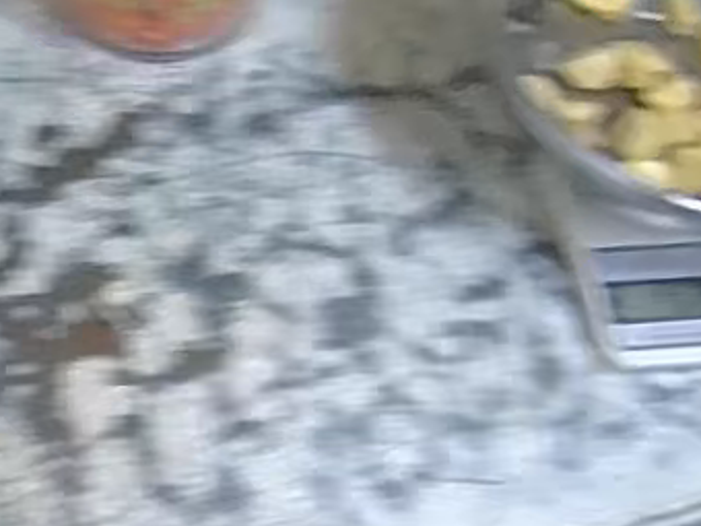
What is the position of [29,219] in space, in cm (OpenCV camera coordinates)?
(-17.4, -2.2, 61.1)

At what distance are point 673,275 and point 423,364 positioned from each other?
0.142 m

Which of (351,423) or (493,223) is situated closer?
(351,423)

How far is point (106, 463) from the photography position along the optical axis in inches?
22.33

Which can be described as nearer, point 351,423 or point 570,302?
point 351,423

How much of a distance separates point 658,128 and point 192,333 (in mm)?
276

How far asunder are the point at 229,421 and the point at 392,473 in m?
0.082

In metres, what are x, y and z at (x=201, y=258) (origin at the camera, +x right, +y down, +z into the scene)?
(-0.082, -0.002, 0.627)

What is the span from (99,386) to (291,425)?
9.8 cm

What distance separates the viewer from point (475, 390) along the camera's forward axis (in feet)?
2.075

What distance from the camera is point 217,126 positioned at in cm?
67.0

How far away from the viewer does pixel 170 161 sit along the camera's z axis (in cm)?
65.0

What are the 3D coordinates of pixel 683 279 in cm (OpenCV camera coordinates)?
(16.8, 0.5, 66.9)

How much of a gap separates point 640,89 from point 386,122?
0.452ft

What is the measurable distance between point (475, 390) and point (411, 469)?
0.057 meters

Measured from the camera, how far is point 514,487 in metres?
0.615

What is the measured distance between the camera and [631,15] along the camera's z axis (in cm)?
71.7

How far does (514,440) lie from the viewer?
0.626m

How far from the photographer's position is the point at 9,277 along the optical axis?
1.943 feet

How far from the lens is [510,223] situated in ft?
2.257

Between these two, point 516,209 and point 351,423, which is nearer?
point 351,423
